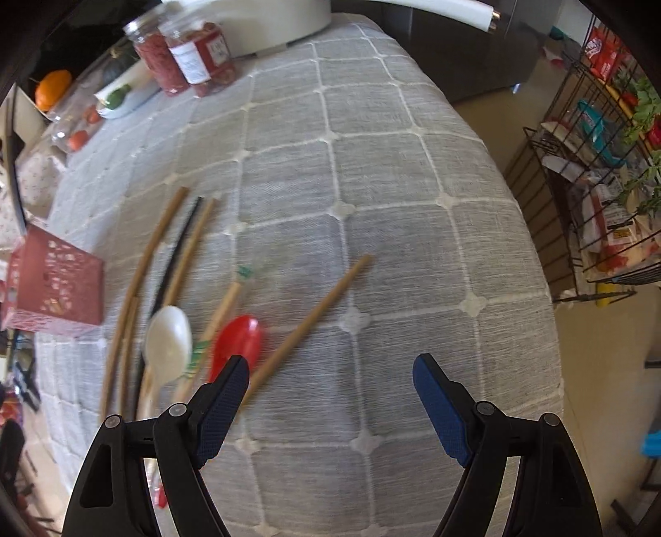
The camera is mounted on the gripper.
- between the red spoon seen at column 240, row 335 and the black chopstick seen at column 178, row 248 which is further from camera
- the black chopstick
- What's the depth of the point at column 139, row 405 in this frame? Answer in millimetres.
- 136 mm
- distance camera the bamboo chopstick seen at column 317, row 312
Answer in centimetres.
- 14.2 cm
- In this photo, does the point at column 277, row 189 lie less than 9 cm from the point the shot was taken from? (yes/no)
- no
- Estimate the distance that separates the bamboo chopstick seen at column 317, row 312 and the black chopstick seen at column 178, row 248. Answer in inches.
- 4.5 in
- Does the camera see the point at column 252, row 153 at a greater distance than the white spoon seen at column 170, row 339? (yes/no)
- yes
